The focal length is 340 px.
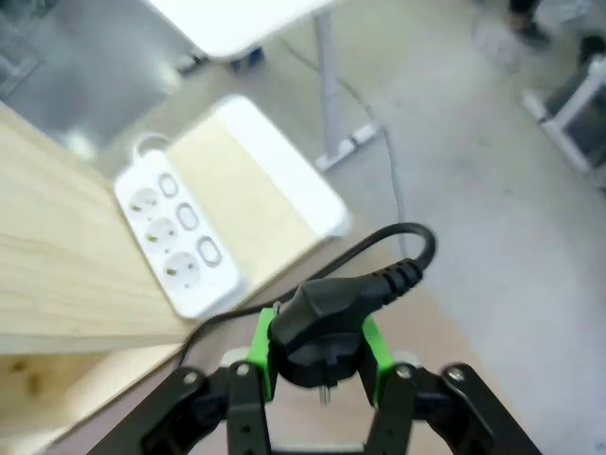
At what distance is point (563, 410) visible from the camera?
1.02 meters

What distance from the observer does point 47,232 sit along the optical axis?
17.3 cm

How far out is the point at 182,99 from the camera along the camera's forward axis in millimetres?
1571

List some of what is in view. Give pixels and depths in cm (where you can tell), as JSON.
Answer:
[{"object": "white power strip", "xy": [179, 242], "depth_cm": 30.2}, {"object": "black plug", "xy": [317, 327], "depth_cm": 11.1}, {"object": "cable", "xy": [426, 245]}]

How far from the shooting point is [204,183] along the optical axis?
355mm

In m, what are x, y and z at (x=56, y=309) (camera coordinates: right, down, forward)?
(-0.126, 0.038, 0.139)

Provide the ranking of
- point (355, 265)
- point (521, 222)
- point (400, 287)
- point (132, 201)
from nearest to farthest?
point (400, 287)
point (132, 201)
point (355, 265)
point (521, 222)

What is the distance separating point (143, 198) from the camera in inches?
12.54

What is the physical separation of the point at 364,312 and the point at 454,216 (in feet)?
4.29

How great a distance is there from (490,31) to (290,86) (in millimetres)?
1230

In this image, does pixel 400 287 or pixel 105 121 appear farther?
pixel 105 121

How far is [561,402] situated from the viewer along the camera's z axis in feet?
3.40

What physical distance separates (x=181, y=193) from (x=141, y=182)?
0.169ft

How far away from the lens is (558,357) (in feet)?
3.57

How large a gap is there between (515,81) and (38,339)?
1.97 metres

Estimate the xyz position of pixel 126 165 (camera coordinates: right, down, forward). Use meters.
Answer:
(-0.871, -0.342, 1.507)

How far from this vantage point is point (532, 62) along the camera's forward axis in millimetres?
1433

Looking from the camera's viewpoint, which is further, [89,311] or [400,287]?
[89,311]
